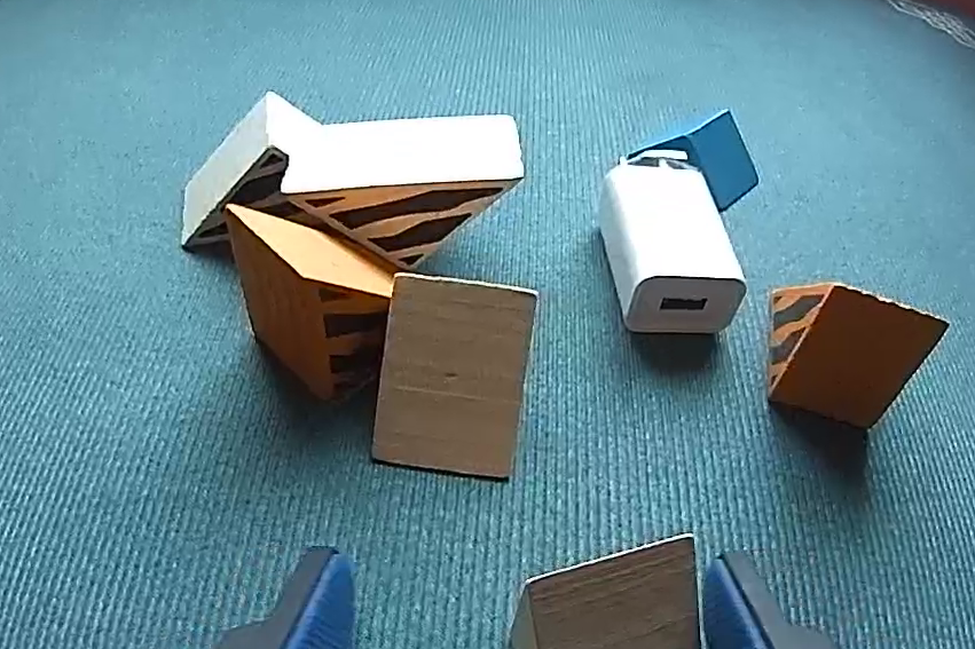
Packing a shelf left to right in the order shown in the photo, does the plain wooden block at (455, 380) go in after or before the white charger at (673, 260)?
before
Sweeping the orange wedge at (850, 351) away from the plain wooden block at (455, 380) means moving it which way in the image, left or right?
right
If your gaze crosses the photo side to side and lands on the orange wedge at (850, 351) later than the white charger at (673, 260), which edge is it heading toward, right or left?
right
